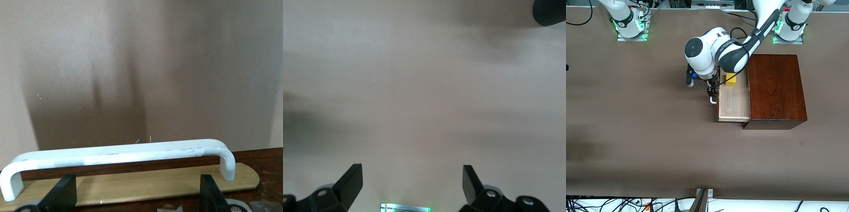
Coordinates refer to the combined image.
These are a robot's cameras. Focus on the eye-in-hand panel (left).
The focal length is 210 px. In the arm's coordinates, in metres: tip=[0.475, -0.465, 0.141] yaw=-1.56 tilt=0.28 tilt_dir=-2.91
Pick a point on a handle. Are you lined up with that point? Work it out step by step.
Handle: at (118, 156)
Where the gripper would land: (139, 180)
Gap right in the picture: about -0.013 m
Gap up in the picture: about 0.029 m
Picture right, in the arm's axes = (cos(yaw), sin(yaw)) = (cos(-1.56), sin(-1.56)) = (0.011, -1.000)
Picture up, in the arm's axes = (-sin(yaw), cos(yaw)) = (1.000, 0.011)
Move = gap right * picture right + gap up * picture up = -0.013 * (0.011, -1.000) + 0.029 * (1.000, 0.011) = (0.029, 0.013) m
Target = tip + move = (0.475, -0.465) + (0.029, 0.013) = (0.504, -0.452) m
Length of the move = sqrt(0.029^2 + 0.013^2) = 0.032 m
Lined up (within 0.02 m)? 0.032 >= 0.02, so no
